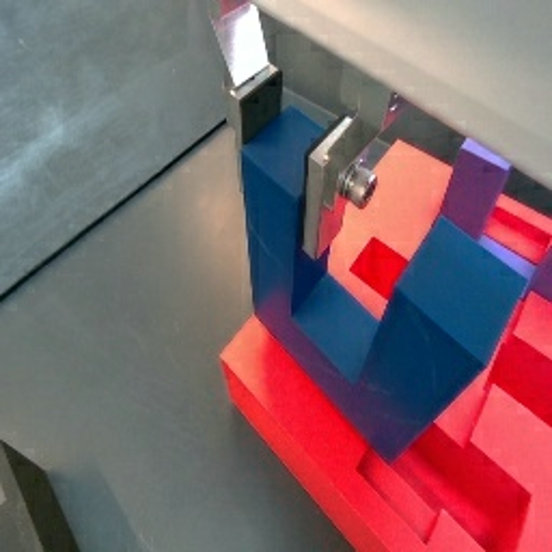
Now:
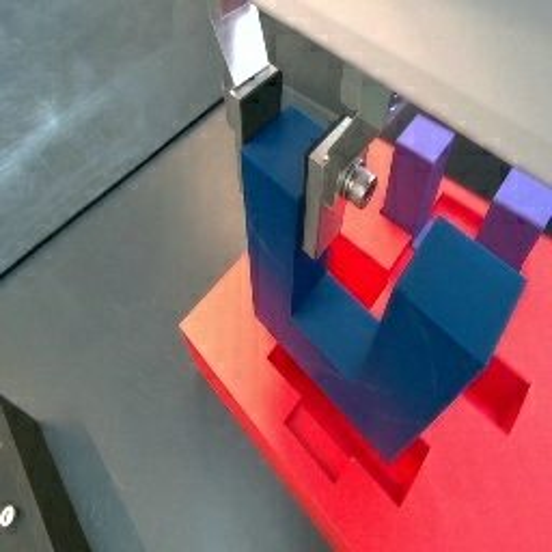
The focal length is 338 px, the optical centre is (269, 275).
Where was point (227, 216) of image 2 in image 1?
hidden
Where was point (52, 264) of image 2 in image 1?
[57, 286]
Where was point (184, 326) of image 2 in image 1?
[225, 357]
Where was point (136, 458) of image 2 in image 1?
[166, 513]
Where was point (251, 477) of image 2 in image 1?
[304, 532]
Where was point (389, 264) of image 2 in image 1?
hidden
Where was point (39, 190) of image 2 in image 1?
[43, 204]
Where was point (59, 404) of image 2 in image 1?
[70, 449]
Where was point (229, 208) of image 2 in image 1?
hidden
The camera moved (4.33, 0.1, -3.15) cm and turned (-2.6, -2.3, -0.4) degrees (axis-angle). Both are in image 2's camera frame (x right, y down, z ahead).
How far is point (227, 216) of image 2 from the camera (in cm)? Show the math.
Match in image 1: hidden, so can't triangulate
Estimated depth ≈ 37.2 cm
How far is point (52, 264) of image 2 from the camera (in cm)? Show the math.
Match in image 1: (57, 286)
Lens distortion: small
With the camera's turn undone = (57, 286) rotated by (2.6, 2.3, 0.4) degrees = (76, 269)
Disparity in x = 76 − 52 = 24 px
Pixels from centre = 76 − 269 = -193 px
Depth = (focal length × move right − pixels from centre × move ahead) ÷ disparity = (338 × 4.33 − (-193) × (-3.15)) ÷ 24 = (1463.54 − 607.95) ÷ 24 = 855.59 ÷ 24 = 35.6 cm
